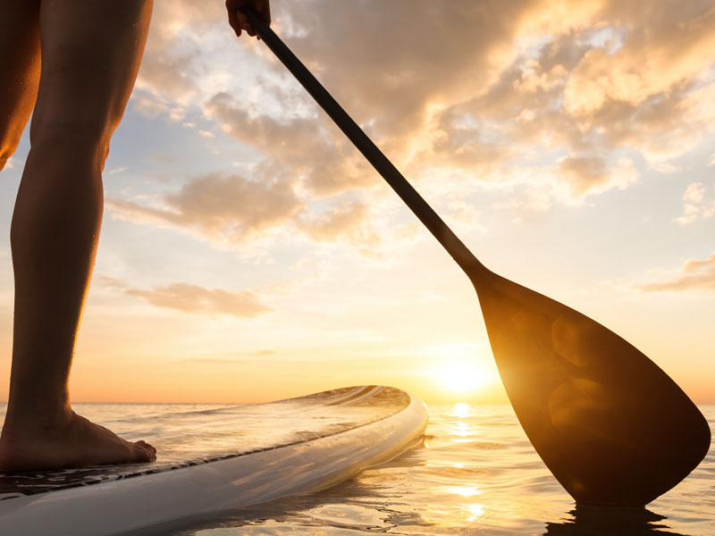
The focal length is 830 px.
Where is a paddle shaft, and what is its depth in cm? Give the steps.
Pixel: (365, 146)
Edge pixels: (242, 9), (478, 269)
Apparent size = sqrt((478 - 242)**2 + (269 - 9)**2) = 351 px
Actual size ~ 55.0 cm
Distance = focal length * actual size / apparent size = 830 * 55.0 / 351 = 130.1 cm
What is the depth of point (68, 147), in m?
0.956
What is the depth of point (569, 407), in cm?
114.2
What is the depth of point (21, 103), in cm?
109.2
